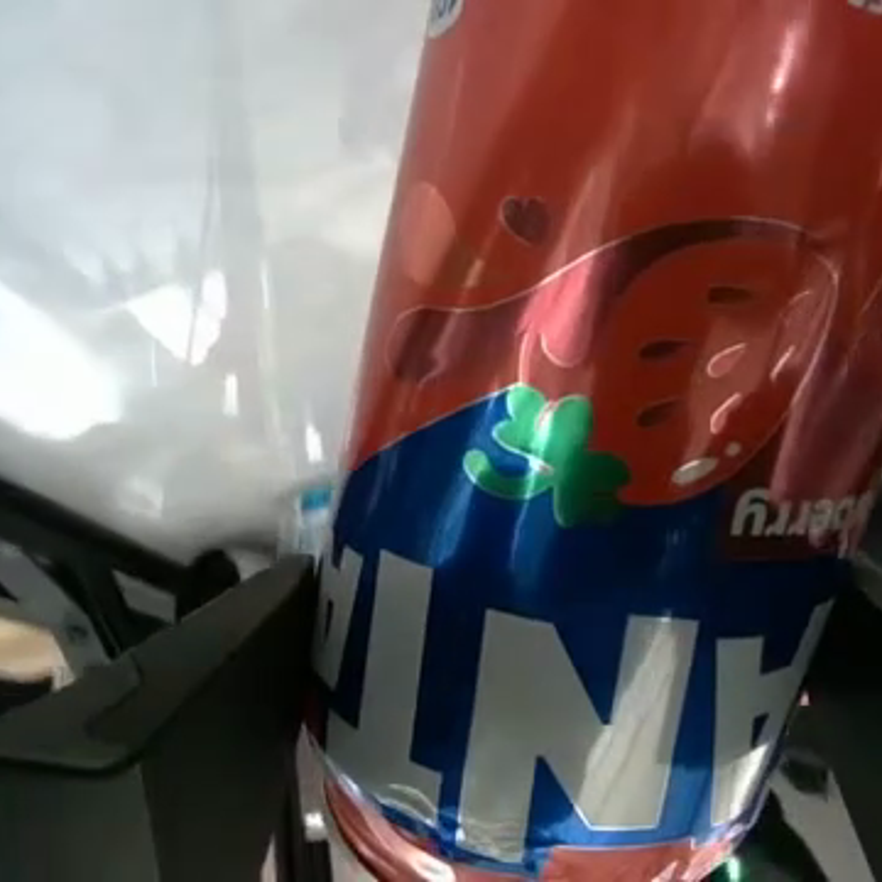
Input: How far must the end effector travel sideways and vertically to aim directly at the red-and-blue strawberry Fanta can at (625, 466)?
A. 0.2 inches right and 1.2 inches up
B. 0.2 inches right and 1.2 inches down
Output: A
